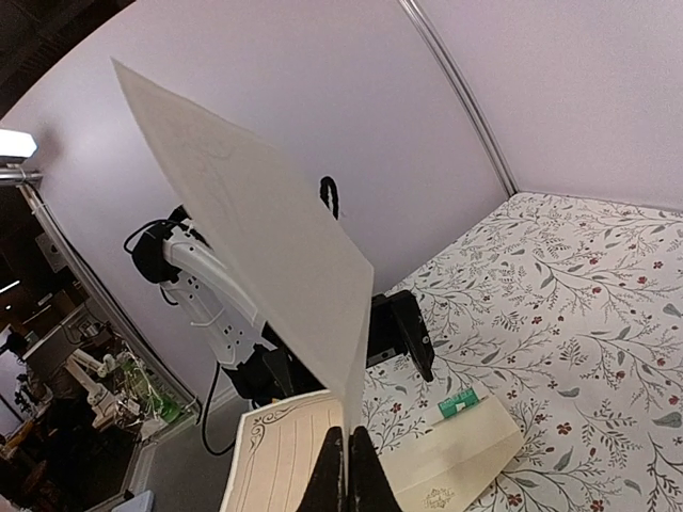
- point (x=422, y=225) vs point (x=566, y=474) nearer: Point (x=566, y=474).
- point (x=41, y=110) vs point (x=598, y=348) nearer: Point (x=598, y=348).
- point (x=628, y=91) vs point (x=185, y=472) nearer: Point (x=628, y=91).
- point (x=512, y=246) depth value: 27.2 in.
- spatial distance point (x=566, y=474) to point (x=628, y=91): 22.5 in.
- range point (x=422, y=225) to point (x=512, y=246): 10.4 in.
- point (x=185, y=472) to point (x=41, y=110) straight line: 35.2 in.
